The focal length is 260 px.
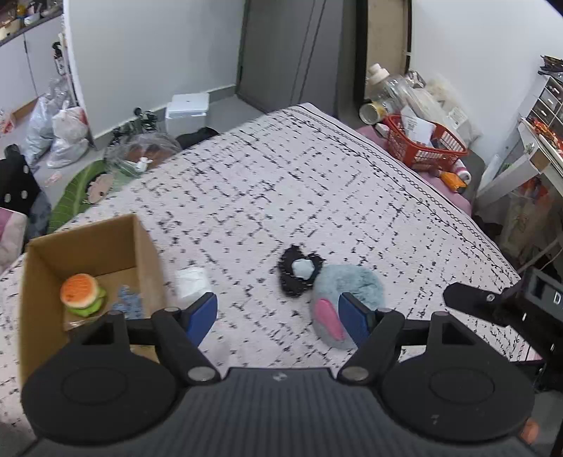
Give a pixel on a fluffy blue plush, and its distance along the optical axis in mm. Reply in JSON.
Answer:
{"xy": [352, 284], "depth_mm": 263}

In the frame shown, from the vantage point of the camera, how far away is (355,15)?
18.27 inches

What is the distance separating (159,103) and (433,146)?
1.250m

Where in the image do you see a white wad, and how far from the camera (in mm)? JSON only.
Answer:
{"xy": [191, 281], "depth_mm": 275}

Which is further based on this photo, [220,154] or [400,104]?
[400,104]

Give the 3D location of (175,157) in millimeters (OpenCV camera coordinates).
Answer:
(-177, -133, 414)

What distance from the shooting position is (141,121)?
3.325ft

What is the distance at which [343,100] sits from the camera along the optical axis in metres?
0.617

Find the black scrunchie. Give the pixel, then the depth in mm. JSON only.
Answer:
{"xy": [299, 274], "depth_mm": 311}

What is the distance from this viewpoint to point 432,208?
0.427 m

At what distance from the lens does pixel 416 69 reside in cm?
70.8

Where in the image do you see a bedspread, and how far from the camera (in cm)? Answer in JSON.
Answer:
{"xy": [288, 182], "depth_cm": 40.9}

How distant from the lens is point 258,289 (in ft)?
1.003

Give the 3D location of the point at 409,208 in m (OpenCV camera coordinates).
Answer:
(0.229, -0.046, 0.419)

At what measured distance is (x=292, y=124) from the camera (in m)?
0.502

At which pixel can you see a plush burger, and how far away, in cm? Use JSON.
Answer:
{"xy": [82, 295], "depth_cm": 22.8}

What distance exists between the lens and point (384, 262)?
1.142ft

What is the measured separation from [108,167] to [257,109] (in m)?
0.889

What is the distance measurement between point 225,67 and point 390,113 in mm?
1071

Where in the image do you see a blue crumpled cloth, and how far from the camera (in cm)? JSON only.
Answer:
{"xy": [128, 304], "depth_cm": 24.1}

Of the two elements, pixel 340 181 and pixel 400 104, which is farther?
pixel 400 104

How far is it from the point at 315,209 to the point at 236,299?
0.588 ft

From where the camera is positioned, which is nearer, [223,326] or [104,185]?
[223,326]
